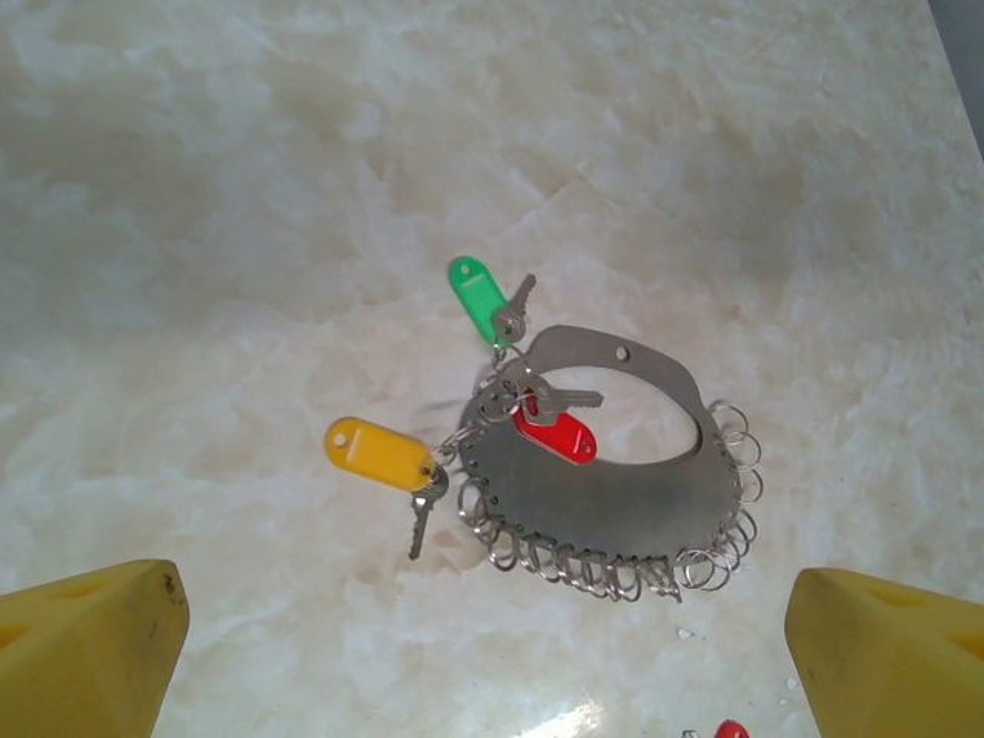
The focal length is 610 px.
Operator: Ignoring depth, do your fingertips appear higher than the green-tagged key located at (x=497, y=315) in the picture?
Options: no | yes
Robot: no
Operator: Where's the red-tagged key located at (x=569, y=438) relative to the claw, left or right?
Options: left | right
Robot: right
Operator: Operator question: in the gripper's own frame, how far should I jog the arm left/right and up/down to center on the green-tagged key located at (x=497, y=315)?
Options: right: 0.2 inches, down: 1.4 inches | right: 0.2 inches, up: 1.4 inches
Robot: right: 0.2 inches, down: 1.4 inches
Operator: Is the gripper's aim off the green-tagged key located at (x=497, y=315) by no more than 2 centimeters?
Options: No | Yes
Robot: No
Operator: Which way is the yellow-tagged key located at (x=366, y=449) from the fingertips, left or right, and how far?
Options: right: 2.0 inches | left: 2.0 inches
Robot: left: 2.0 inches
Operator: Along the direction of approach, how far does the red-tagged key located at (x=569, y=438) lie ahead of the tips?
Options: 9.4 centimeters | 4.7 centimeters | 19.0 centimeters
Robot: 19.0 centimeters
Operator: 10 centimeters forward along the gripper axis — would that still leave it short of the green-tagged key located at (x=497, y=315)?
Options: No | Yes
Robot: Yes
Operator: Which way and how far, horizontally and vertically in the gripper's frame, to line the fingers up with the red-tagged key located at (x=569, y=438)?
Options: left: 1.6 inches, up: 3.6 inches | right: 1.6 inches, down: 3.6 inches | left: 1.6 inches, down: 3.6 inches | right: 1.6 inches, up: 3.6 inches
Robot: right: 1.6 inches, down: 3.6 inches
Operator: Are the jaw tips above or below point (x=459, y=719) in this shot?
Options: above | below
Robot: above
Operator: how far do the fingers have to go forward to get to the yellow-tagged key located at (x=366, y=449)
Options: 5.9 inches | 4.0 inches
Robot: 5.9 inches
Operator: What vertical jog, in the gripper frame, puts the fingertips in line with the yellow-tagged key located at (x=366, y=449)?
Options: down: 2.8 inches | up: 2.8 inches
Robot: down: 2.8 inches
